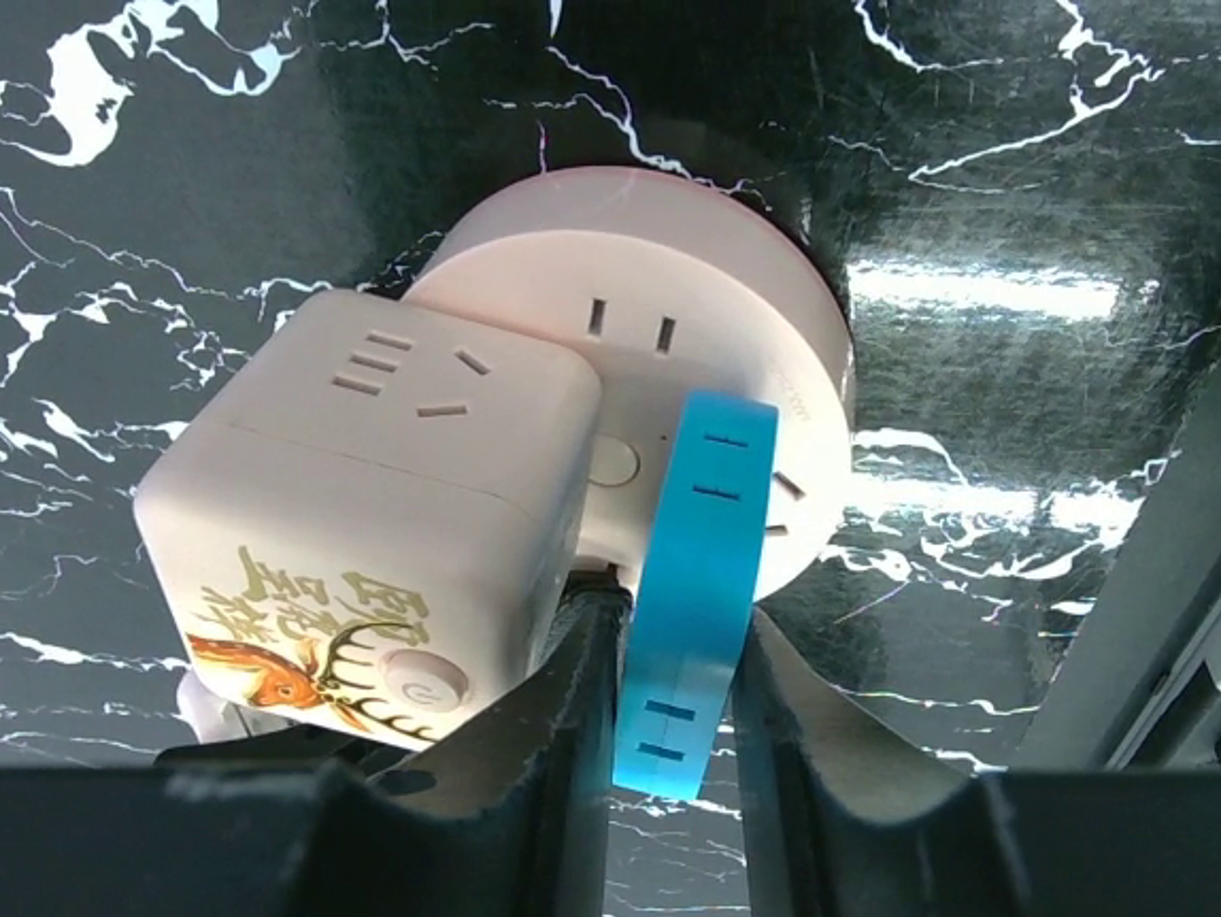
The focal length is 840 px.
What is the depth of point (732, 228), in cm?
14.6
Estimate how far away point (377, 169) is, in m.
0.167
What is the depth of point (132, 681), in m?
0.326
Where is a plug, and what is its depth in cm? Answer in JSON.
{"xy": [362, 520], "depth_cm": 11.3}
